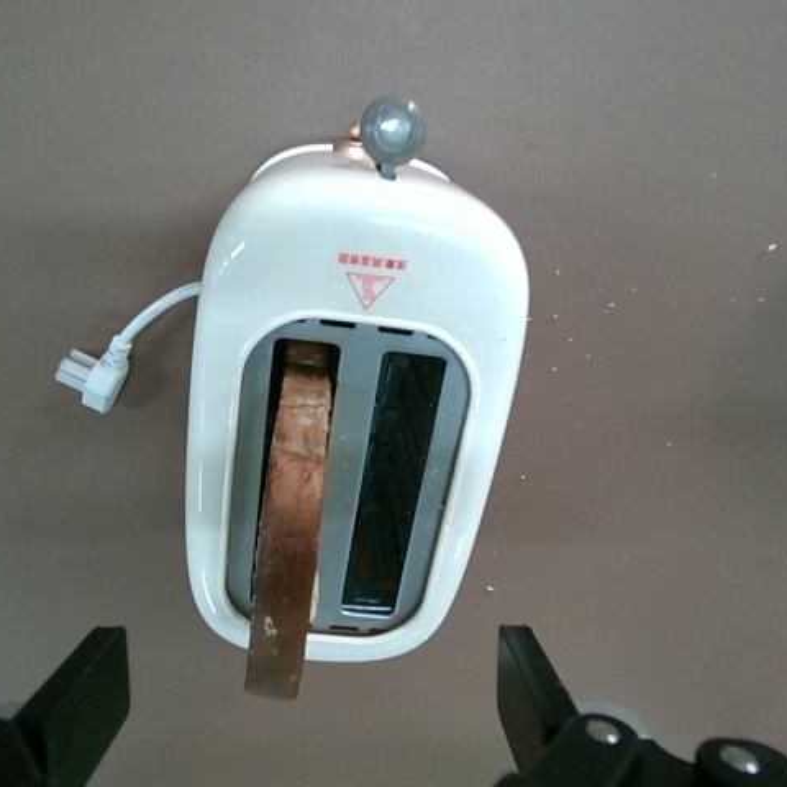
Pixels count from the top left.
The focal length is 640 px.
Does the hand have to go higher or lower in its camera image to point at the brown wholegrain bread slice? up
